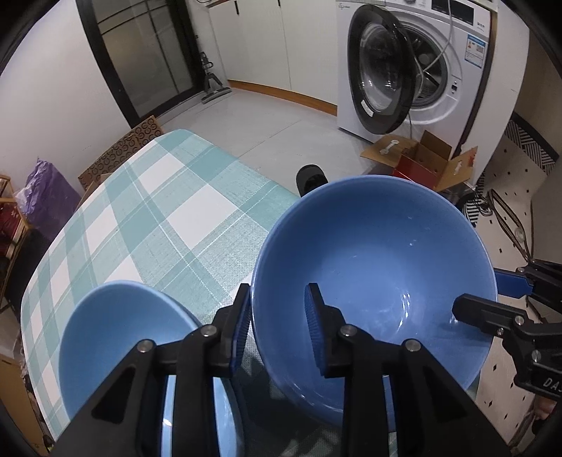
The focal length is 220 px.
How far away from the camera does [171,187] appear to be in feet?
0.978

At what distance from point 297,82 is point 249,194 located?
47.88 inches

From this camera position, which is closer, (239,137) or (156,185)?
(156,185)

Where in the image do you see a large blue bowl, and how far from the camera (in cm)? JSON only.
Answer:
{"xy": [372, 267], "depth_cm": 17.7}

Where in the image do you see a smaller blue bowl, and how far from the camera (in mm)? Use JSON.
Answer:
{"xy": [119, 338], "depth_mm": 137}

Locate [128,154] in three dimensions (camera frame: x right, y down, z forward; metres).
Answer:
(-0.726, -0.381, 0.796)

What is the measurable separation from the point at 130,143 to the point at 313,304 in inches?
43.75

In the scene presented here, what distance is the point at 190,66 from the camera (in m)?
1.256

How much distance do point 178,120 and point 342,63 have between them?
1.297 metres

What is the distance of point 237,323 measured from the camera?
0.088 metres

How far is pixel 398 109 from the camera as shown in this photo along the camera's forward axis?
43.7cm

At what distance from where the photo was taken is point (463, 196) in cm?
68.8

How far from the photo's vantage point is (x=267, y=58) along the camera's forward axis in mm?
1070

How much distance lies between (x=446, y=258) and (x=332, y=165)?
0.840 m

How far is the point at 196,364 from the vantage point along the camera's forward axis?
2.40 inches

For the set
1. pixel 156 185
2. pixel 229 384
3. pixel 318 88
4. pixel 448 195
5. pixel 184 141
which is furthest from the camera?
pixel 318 88

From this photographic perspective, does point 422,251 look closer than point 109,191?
Yes

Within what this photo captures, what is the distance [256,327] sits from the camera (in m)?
0.105

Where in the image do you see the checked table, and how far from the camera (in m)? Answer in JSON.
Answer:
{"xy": [148, 211], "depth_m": 0.280}

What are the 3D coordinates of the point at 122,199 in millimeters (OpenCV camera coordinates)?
(-283, -61, 308)
